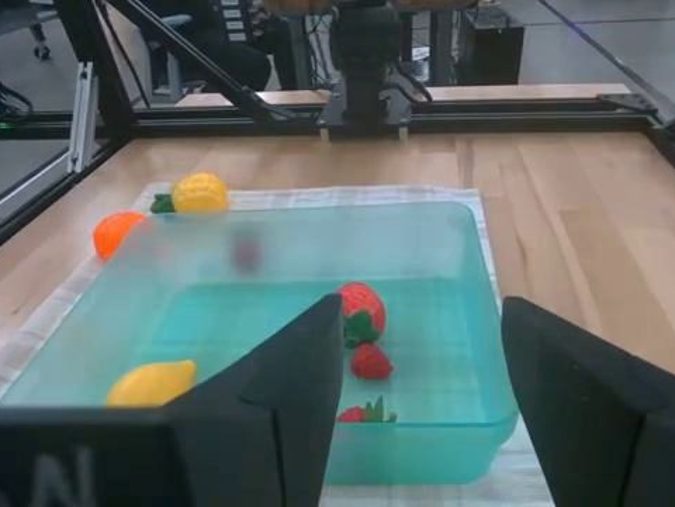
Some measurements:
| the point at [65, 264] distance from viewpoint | 45 cm |
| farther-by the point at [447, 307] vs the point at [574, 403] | 28 cm |
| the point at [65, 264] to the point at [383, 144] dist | 38 cm |
